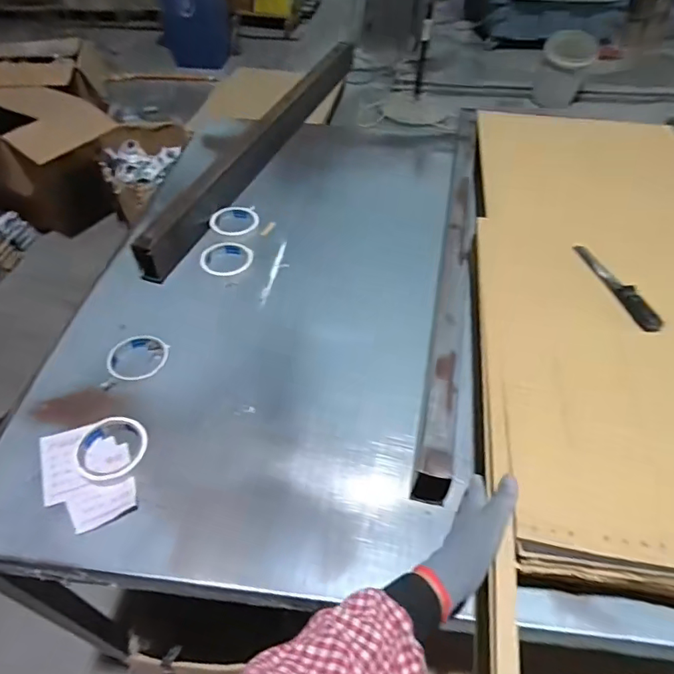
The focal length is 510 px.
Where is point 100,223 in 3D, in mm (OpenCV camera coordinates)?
(-1170, -563, 2498)

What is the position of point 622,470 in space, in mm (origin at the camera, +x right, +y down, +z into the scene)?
(333, 156, 590)

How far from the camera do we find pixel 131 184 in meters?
2.294

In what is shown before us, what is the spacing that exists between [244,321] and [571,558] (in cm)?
56.9

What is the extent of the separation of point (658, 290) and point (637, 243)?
0.108 m

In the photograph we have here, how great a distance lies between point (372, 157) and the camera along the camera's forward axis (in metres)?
1.202

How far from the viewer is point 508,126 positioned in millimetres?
1063

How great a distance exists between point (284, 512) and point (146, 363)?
327mm

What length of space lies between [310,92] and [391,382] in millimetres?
868

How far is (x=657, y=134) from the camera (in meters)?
1.010

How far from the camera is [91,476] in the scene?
0.651 m

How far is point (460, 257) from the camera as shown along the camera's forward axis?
2.767 feet

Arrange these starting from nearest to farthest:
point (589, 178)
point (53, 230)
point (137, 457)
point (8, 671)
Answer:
point (137, 457)
point (589, 178)
point (8, 671)
point (53, 230)

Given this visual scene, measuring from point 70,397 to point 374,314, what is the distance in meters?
0.485

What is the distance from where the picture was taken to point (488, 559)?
19.85 inches

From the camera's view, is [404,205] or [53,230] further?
[53,230]

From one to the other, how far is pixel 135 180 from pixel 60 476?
1.985 metres

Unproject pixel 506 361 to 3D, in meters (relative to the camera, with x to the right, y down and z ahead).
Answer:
(0.226, 0.033, 0.674)

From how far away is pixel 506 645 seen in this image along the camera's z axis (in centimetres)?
44.9

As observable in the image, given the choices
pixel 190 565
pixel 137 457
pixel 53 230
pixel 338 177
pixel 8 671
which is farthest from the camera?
pixel 53 230

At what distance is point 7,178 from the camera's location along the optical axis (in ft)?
6.838

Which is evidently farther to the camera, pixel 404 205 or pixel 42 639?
pixel 42 639
